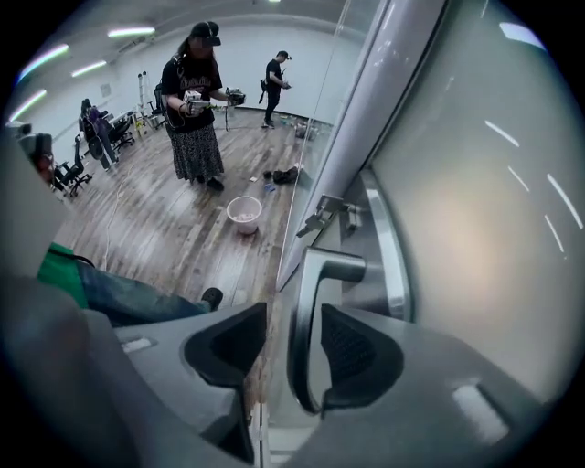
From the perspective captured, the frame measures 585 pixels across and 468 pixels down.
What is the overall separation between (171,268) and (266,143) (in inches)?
90.44

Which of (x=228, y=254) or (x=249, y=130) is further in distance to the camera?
(x=249, y=130)

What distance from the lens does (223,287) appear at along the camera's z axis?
936 mm

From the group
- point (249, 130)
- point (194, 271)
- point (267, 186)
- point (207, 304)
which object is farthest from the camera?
point (249, 130)

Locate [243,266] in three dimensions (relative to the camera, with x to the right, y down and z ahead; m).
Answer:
(-0.413, 0.256, 1.047)

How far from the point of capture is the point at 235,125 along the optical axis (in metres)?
2.400

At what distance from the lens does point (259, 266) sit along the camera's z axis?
1.073 m

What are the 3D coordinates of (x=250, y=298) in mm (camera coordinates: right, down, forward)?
(-328, 474, 941)

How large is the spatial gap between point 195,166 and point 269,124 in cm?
219.8

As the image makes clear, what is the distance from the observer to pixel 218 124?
2373 millimetres

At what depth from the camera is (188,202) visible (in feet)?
4.072

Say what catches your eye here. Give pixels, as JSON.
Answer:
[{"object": "frosted glass door", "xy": [475, 183]}]

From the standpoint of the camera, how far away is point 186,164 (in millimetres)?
1112

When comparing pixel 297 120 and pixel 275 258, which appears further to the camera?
pixel 297 120

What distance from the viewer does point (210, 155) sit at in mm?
1205

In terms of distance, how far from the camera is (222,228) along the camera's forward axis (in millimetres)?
1175

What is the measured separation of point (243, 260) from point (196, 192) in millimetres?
1009

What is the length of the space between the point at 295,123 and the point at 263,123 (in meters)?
0.790
